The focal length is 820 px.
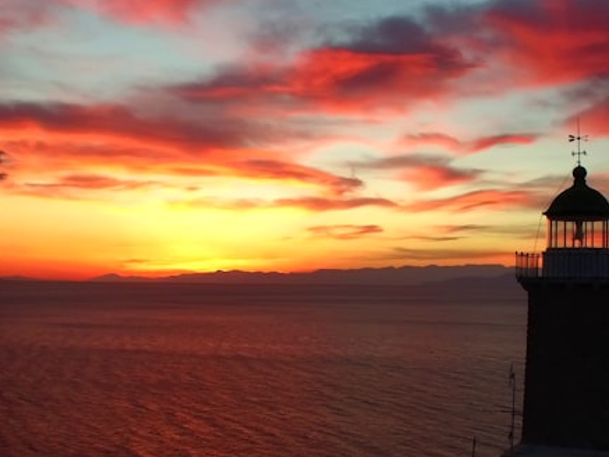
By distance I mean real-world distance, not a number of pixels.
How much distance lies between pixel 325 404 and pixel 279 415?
230 inches

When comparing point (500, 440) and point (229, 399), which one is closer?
point (500, 440)

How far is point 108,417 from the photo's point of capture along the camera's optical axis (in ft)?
203

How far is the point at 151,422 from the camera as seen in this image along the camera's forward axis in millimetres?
59701

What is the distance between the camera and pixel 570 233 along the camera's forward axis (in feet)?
81.1

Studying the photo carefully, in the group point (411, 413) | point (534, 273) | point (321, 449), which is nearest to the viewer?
point (534, 273)

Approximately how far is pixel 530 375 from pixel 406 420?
3629 centimetres

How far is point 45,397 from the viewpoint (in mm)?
70209

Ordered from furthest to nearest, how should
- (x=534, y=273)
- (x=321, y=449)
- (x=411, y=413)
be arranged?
(x=411, y=413)
(x=321, y=449)
(x=534, y=273)

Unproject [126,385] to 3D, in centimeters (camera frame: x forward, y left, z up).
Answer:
(7841, 1707, -1511)

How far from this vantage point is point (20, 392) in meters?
73.0

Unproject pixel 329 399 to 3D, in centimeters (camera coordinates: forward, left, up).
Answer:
(6928, -216, -1461)

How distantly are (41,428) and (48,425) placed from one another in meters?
0.87

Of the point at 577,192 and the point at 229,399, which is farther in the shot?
the point at 229,399

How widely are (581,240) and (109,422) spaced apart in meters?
43.9

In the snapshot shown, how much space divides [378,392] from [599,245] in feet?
165

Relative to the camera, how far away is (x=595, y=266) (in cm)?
2396

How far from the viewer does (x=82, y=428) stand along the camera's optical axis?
2262 inches

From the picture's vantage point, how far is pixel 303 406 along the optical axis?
6577cm

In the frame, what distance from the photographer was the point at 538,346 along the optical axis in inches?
943

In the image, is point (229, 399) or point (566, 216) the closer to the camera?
point (566, 216)

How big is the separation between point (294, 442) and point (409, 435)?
7.71m

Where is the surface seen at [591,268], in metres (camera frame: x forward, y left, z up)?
(23.97, -8.43, -1.19)
